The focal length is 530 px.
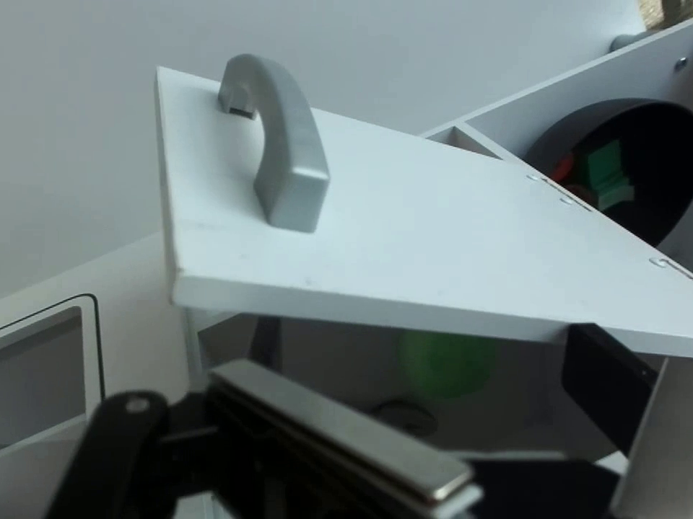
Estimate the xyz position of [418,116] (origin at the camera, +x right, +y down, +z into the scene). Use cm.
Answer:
(6.7, -13.5, 50.3)

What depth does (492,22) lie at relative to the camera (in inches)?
18.82

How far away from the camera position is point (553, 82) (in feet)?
1.465

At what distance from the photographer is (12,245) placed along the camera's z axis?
0.443 metres

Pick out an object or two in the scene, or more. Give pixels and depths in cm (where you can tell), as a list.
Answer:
- small white door [408, 215]
- black bowl [671, 159]: 48.5 cm

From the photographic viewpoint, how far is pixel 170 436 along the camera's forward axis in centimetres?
9.8

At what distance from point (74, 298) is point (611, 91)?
1.540ft

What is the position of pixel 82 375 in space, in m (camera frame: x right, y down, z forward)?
(-0.169, 0.074, 0.331)

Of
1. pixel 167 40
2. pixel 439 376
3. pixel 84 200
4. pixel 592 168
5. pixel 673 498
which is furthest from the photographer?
pixel 592 168

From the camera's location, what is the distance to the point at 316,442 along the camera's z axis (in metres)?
0.085

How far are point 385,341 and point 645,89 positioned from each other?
0.330 meters

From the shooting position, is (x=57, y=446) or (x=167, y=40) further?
(x=167, y=40)

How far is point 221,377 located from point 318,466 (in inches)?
1.20

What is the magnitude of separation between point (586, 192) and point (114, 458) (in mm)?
491

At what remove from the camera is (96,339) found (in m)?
0.329

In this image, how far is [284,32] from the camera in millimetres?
426

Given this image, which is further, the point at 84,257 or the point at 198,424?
the point at 84,257

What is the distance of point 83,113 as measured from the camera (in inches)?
16.06
